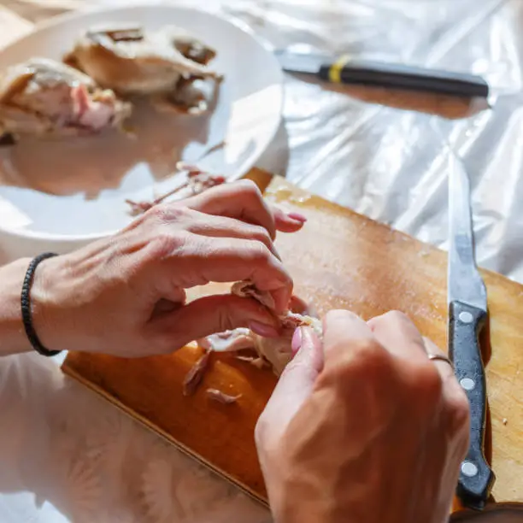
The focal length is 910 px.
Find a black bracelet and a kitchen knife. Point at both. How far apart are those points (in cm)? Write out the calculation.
Black bracelet: pixel (28, 306), depth ≈ 50.5 cm
Kitchen knife: pixel (468, 335), depth ≈ 50.8 cm
Difference in the image plane ≈ 24.6 cm
Depth difference = 50.8 − 50.5 = 0.3 cm
Straight-line distance = √(difference in the image plane² + depth difference²) = √(24.6² + 0.3²) = 24.6 cm
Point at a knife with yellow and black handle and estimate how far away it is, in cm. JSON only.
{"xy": [383, 73], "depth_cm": 73.2}
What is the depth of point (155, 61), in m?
0.692
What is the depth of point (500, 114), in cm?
70.5
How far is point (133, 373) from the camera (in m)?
0.527
